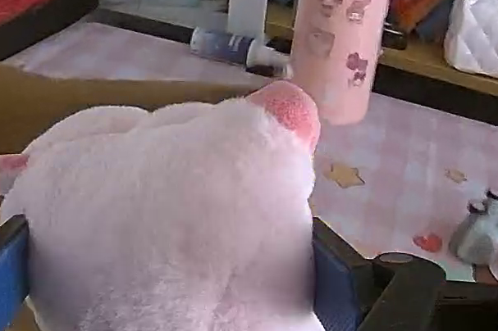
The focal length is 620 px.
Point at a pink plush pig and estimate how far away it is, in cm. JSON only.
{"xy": [175, 236], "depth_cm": 11.2}
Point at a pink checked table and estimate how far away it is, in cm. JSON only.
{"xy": [422, 179], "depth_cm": 50.8}
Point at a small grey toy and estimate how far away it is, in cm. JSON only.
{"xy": [484, 232], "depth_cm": 38.9}
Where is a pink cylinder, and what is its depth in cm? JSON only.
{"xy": [340, 34], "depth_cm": 54.4}
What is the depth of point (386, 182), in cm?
50.2
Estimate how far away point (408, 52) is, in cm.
66.5
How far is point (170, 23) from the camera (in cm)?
81.6
